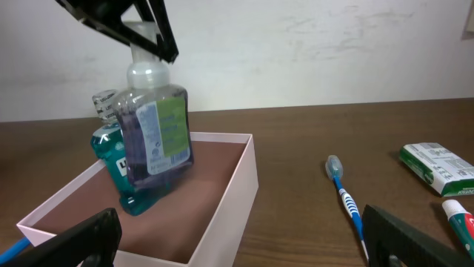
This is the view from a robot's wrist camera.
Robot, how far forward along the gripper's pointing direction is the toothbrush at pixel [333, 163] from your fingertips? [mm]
about 236 millimeters
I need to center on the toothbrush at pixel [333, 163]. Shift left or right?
right
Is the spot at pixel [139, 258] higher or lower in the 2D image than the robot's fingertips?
lower
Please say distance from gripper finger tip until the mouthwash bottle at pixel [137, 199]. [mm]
about 282 millimeters
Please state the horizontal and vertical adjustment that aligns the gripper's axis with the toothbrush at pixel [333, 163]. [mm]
right 146 millimeters and down 120 millimeters
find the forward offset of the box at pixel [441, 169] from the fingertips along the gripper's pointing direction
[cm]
about 18.9 centimeters
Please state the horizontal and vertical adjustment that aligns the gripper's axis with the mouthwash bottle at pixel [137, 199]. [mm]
left 137 millimeters and down 153 millimeters
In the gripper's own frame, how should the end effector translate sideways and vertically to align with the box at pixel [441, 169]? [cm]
right 26.5 centimeters and down 9.9 centimeters
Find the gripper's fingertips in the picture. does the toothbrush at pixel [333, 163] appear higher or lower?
higher
